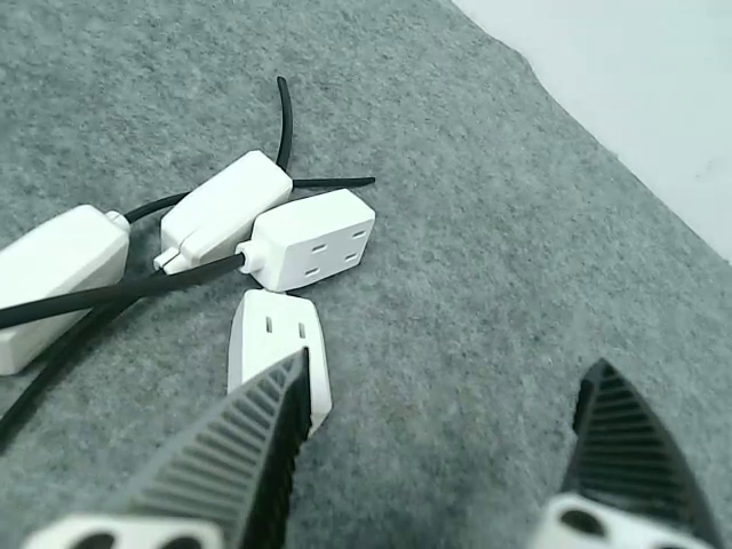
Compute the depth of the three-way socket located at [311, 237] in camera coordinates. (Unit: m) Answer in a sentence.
From the viewpoint of this photo, the three-way socket located at [311, 237] is 0.183 m away.
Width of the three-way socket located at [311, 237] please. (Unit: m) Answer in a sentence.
The three-way socket located at [311, 237] has a width of 0.032 m.
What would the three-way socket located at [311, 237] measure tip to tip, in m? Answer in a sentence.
Lengthwise, the three-way socket located at [311, 237] comes in at around 0.053 m.
